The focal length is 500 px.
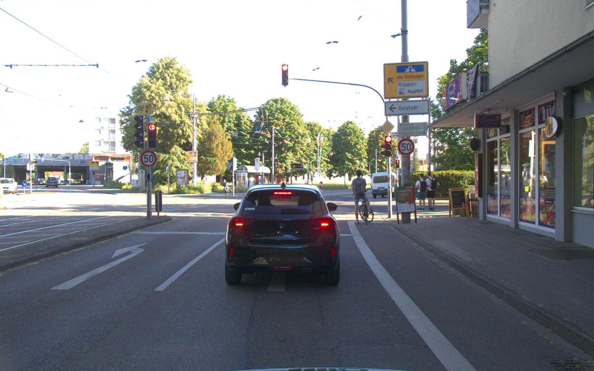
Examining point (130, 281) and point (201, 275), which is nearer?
point (130, 281)

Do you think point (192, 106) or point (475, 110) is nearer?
point (475, 110)

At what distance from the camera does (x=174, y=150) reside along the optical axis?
5941 cm

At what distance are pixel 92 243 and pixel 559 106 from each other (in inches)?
427

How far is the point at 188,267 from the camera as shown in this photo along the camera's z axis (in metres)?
8.71

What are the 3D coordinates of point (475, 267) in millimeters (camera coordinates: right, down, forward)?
(2862, 1329, 8225)

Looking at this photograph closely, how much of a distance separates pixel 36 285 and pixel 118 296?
149 cm

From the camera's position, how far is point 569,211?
10659 mm

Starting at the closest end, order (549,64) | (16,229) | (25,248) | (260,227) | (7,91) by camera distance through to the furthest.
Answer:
(260,227)
(549,64)
(25,248)
(16,229)
(7,91)

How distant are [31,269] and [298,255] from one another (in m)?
4.77

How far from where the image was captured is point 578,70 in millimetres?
9011

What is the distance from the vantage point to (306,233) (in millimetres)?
7000

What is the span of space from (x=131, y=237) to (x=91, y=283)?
5787mm

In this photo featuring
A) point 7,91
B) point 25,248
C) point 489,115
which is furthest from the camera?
point 7,91

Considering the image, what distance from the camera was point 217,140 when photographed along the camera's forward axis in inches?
2467

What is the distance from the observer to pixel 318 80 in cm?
2082

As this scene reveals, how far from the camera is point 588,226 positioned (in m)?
10.0

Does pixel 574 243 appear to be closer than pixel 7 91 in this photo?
Yes

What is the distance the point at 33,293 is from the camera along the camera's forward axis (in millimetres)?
6578

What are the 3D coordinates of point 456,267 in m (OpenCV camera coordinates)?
(2.76, 1.44, 8.89)

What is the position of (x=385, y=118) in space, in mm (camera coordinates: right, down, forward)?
(3442, -2532, 20670)

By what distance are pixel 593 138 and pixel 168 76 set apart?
53.2 meters

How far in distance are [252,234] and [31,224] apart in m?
13.2
